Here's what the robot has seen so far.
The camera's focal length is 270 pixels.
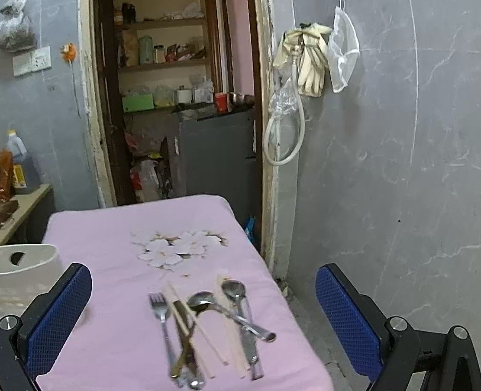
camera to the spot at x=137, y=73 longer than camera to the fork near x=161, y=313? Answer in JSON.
{"estimate": true}
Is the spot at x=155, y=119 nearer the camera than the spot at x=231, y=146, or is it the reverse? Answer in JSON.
{"estimate": "spot at x=231, y=146"}
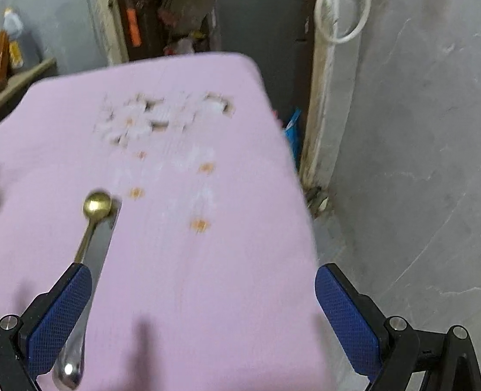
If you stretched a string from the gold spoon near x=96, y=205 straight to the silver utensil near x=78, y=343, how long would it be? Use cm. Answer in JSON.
{"estimate_cm": 11.5}
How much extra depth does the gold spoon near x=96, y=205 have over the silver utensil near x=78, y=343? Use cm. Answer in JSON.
{"estimate_cm": 7.3}
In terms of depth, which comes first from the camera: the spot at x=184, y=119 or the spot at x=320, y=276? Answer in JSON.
{"estimate": "spot at x=320, y=276"}
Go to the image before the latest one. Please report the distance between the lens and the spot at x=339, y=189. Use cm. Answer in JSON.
{"estimate_cm": 90.1}
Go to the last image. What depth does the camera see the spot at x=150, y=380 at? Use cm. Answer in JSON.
{"estimate_cm": 11.7}
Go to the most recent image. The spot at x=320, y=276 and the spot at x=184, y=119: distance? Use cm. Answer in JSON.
{"estimate_cm": 25.8}
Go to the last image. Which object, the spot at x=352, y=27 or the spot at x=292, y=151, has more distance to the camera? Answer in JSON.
{"estimate": "spot at x=292, y=151"}
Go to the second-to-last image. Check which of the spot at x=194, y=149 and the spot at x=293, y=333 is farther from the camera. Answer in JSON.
{"estimate": "spot at x=194, y=149"}
